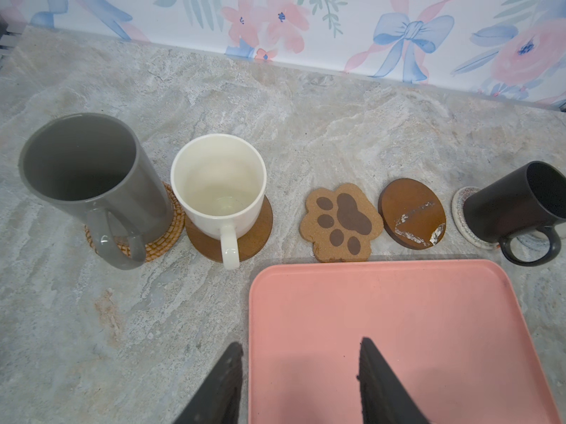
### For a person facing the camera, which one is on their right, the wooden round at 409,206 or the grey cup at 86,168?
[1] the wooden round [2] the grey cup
[2] the grey cup

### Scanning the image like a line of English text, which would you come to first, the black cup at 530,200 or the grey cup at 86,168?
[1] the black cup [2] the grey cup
[2] the grey cup

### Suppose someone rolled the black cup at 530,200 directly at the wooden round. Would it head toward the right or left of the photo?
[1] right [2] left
[2] left

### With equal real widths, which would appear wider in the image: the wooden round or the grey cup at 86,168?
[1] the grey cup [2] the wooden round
[1] the grey cup

